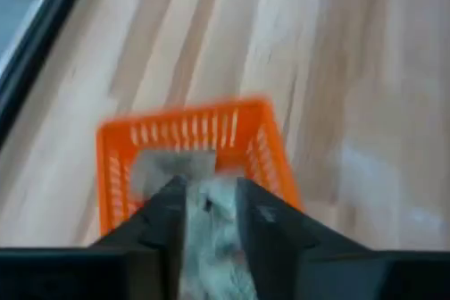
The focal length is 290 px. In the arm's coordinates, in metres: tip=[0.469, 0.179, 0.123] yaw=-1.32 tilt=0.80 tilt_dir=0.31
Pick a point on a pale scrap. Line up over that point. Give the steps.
Pale scrap: at (212, 243)
Where the gripper would land: (213, 227)
Gap right in the picture ≈ -0.001 m
Gap up in the picture ≈ -0.009 m
Picture right, in the arm's axes = (cos(yaw), sin(yaw)) = (cos(-1.32), sin(-1.32)) = (0.248, -0.969)
Picture up, in the arm's axes = (-sin(yaw), cos(yaw)) = (0.969, 0.248)
Move = gap right × picture right + gap up × picture up = -0.001 × (0.248, -0.969) + (-0.009) × (0.969, 0.248) = (-0.009, -0.001) m
Target = tip + move = (0.469, 0.179) + (-0.009, -0.001) = (0.460, 0.178) m
Length of the move = √((-0.009)² + (-0.001)²) = 0.009 m
Lined up before moving (within 0.02 m)? 0.009 < 0.02, so yes
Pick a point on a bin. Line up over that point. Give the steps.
Bin: at (184, 129)
Where the gripper would land: (213, 227)
Gap right in the picture ≈ -0.017 m
Gap up in the picture ≈ 0.063 m
Picture right, in the arm's axes = (cos(yaw), sin(yaw)) = (cos(-1.32), sin(-1.32)) = (0.248, -0.969)
Picture up, in the arm's axes = (-sin(yaw), cos(yaw)) = (0.969, 0.248)
Move = gap right × picture right + gap up × picture up = -0.017 × (0.248, -0.969) + 0.063 × (0.969, 0.248) = (0.057, 0.032) m
Target = tip + move = (0.469, 0.179) + (0.057, 0.032) = (0.526, 0.211) m
Length of the move = √(0.057² + 0.032²) = 0.065 m
Lined up before moving (within 0.02 m)? 0.065 ≥ 0.02, so no
